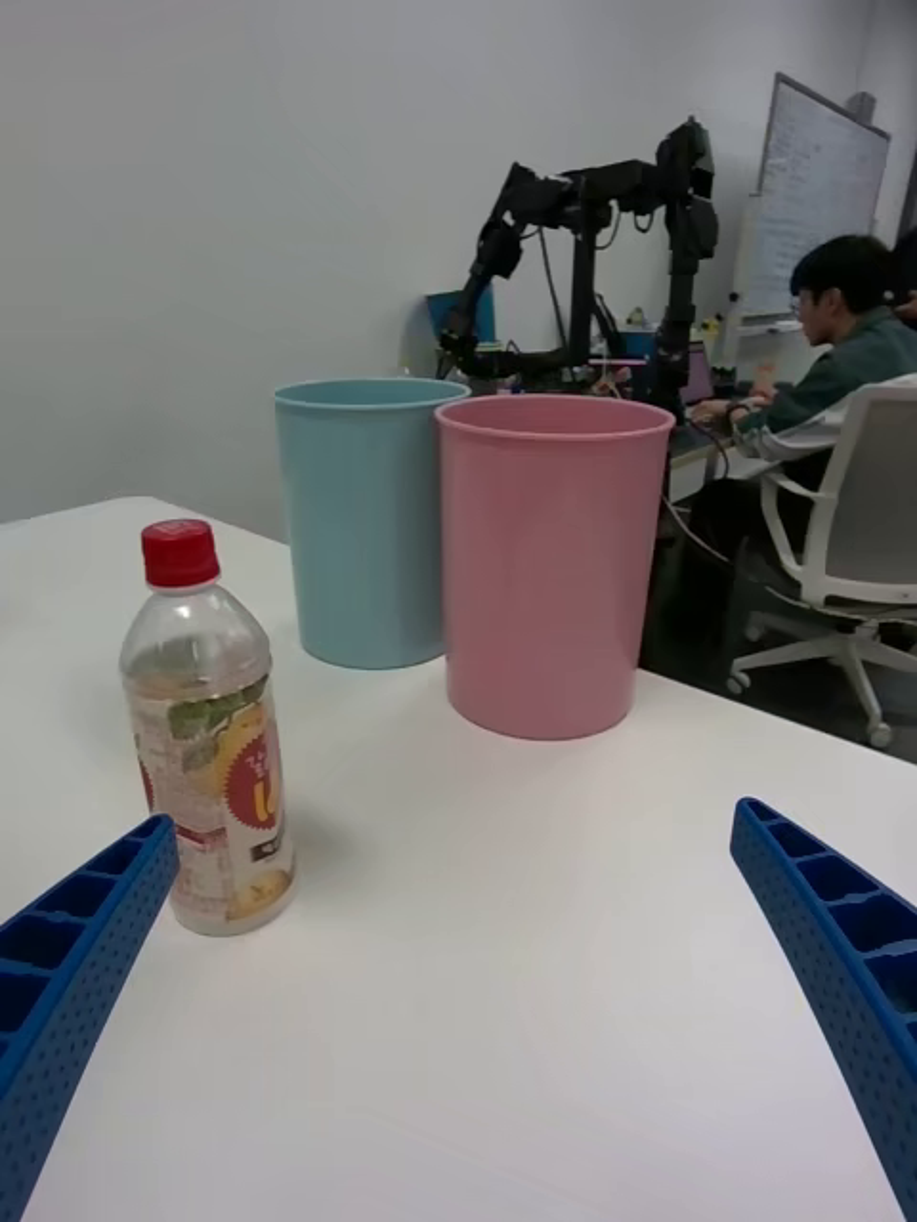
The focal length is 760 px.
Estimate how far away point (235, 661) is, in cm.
33.3
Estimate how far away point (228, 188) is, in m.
1.628
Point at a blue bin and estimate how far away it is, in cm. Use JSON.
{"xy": [362, 485], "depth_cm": 57.2}
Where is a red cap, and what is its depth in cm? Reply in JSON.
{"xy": [176, 554], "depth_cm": 31.6}
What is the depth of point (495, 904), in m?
0.402
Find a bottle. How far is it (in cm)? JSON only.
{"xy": [195, 680], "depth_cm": 32.4}
